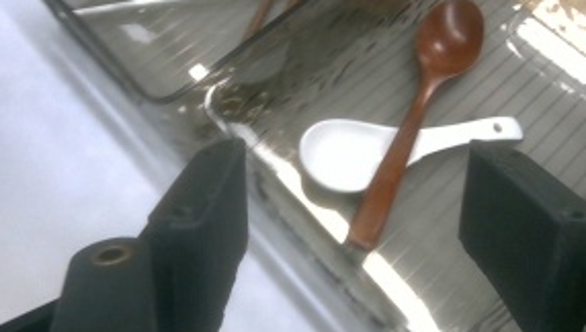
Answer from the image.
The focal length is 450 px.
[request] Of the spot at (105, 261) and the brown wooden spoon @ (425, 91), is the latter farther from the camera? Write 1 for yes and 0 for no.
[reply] 1
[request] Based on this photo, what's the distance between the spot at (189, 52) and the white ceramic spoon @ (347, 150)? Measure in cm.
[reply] 12.5
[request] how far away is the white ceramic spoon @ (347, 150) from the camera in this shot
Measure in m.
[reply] 0.239
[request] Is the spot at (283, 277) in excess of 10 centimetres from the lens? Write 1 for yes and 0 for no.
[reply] 1
